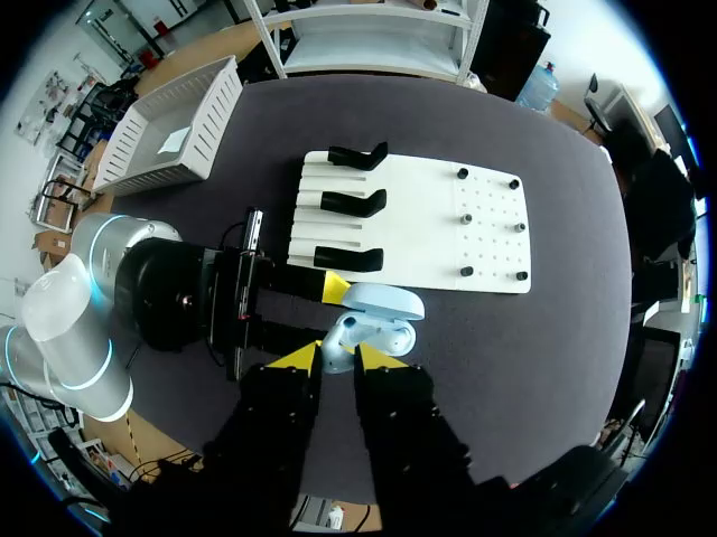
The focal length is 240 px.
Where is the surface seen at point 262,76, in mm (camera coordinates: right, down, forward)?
(-550, -1242, 1165)

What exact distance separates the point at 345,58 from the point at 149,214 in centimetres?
144.1

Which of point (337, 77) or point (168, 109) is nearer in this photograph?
point (337, 77)

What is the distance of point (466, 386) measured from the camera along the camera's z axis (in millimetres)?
225

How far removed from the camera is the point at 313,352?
95 millimetres

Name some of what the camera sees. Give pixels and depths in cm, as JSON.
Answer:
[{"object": "white board", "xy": [426, 225], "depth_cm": 25.2}, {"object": "pale slip", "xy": [173, 138], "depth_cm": 34.9}]

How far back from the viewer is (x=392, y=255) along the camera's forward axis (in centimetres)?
25.1

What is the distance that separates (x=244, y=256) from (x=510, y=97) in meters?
1.891

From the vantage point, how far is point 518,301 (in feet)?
0.763

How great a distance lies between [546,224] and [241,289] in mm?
374

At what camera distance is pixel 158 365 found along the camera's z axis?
26.4 centimetres

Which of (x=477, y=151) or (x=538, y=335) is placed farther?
(x=477, y=151)

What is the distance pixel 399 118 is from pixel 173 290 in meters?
0.334

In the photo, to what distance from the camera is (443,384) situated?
229 millimetres

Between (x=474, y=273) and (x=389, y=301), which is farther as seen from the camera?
(x=474, y=273)

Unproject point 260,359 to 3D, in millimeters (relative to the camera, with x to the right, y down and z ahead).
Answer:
(-100, 119, 253)

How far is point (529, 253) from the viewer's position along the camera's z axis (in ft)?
0.763

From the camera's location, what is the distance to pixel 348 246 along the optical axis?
0.844 ft
